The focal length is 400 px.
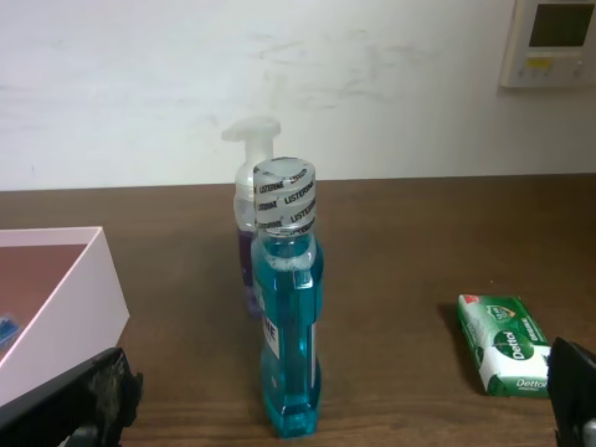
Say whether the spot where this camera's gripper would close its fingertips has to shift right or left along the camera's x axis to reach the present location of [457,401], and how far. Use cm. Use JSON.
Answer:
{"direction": "right", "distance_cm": 10.8}

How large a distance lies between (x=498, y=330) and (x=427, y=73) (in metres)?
0.408

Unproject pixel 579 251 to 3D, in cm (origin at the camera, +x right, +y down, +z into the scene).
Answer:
(32.8, 3.2, 44.6)

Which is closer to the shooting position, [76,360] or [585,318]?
[76,360]

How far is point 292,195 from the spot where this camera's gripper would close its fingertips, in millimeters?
111

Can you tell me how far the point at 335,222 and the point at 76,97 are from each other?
394mm

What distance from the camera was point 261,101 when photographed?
0.580 meters

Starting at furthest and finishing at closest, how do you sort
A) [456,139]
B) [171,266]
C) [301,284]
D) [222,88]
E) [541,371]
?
[456,139] → [222,88] → [171,266] → [541,371] → [301,284]

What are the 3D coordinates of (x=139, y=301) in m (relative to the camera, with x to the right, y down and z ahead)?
(-0.148, 0.073, 0.389)

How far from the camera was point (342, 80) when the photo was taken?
0.570 m

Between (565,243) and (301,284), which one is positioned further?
(565,243)

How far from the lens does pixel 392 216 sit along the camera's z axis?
20.75 inches

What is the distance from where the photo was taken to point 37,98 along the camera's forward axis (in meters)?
0.565

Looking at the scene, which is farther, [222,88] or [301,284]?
[222,88]

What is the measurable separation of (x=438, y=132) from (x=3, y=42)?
606 millimetres

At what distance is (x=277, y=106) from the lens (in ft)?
1.917

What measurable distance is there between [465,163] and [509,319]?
0.397 meters

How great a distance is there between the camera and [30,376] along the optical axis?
22.6cm

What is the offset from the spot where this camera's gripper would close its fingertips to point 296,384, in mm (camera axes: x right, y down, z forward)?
(-7, 62, 147)

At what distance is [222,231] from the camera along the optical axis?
50.5 centimetres

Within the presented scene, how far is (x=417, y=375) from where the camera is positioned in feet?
0.988

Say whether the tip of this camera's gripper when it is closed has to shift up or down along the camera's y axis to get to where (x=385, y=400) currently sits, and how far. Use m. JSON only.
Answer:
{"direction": "down", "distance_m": 0.091}

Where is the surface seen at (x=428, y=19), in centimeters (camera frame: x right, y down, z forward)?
(17.9, -27.9, 53.5)

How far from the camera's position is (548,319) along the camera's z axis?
349mm

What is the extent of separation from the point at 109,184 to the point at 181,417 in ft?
1.484

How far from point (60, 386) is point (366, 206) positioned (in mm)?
501

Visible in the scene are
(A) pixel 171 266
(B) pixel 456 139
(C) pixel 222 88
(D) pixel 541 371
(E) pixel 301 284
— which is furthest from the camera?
(B) pixel 456 139
